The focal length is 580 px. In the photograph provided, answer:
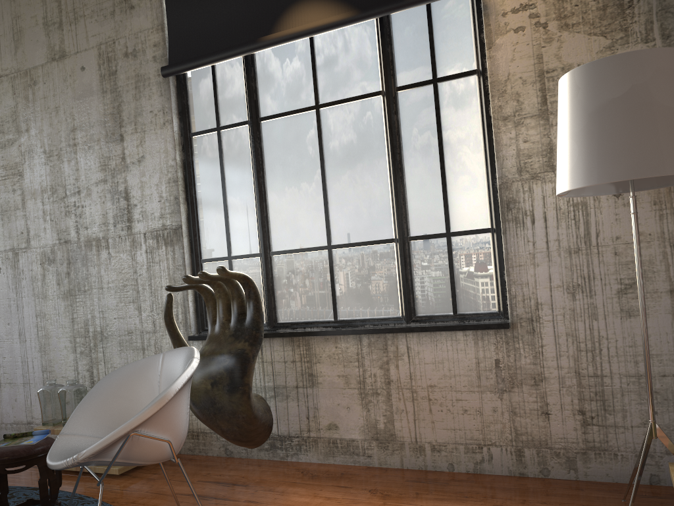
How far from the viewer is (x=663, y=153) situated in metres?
2.51

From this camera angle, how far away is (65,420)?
4597mm

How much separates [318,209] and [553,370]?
1.96m

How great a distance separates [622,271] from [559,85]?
119cm

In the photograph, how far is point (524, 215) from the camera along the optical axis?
11.9 feet

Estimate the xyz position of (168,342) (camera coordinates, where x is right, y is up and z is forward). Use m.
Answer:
(-1.40, -0.59, 4.83)

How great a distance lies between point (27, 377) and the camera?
557 centimetres

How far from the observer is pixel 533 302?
3.61 m

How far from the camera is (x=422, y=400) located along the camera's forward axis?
3.93 m

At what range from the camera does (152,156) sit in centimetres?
483

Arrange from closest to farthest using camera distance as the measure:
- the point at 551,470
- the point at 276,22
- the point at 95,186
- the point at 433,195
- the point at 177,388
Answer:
the point at 177,388, the point at 551,470, the point at 433,195, the point at 276,22, the point at 95,186

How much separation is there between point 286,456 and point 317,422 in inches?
15.5

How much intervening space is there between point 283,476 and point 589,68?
3.13 meters

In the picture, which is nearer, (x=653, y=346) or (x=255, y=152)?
(x=653, y=346)

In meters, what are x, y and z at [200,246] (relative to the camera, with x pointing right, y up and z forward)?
(-1.12, 0.21, 4.79)

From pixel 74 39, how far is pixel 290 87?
2.22 metres

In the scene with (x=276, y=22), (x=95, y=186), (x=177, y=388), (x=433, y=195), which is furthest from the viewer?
(x=95, y=186)

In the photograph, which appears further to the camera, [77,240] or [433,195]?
[77,240]

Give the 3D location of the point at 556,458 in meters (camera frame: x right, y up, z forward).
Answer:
(1.35, -1.14, 3.59)

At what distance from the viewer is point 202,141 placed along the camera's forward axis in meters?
4.75

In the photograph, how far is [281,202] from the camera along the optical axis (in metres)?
4.46

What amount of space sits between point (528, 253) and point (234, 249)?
2.26 meters

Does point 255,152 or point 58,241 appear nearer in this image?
point 255,152
